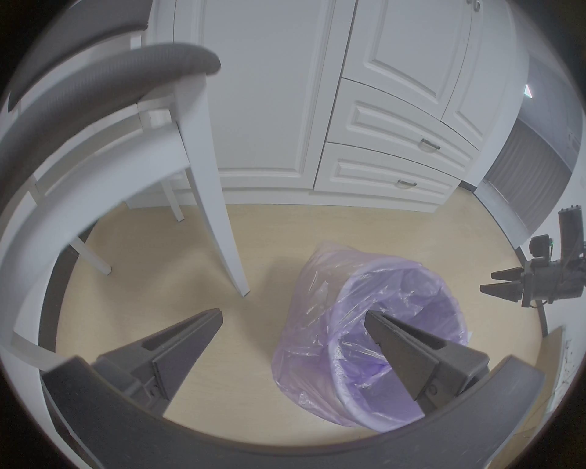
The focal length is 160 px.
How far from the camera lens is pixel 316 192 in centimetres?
58.0

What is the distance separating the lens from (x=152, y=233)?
45.2cm

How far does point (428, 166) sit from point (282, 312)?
0.758 metres

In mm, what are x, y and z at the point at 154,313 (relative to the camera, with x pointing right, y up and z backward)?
(-363, -205, -305)

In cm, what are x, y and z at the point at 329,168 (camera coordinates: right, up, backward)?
(12.1, 22.1, -49.2)

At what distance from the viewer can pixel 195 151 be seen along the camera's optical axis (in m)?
0.107

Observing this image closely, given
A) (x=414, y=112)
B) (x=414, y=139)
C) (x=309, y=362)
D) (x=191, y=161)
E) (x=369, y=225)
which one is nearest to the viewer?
(x=191, y=161)

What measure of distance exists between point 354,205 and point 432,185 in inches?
16.08

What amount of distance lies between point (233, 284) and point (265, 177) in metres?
0.344

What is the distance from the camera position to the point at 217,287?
38.2 centimetres

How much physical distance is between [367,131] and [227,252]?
491 millimetres

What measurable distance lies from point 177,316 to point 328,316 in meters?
0.383

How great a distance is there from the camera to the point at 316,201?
618 mm

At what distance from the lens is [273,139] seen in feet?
1.314

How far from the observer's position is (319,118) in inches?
14.25

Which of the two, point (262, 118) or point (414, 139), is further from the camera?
point (414, 139)

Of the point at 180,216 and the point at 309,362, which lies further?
the point at 180,216

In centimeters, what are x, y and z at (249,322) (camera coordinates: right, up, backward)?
(-10.4, -20.9, -34.1)

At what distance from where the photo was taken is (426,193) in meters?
0.606

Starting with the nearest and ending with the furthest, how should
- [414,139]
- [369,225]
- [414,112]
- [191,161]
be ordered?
[191,161] → [414,112] → [414,139] → [369,225]

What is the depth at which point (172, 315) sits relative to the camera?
31.4 cm

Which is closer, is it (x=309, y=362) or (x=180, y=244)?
(x=309, y=362)

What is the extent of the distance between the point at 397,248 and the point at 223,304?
62.1 centimetres
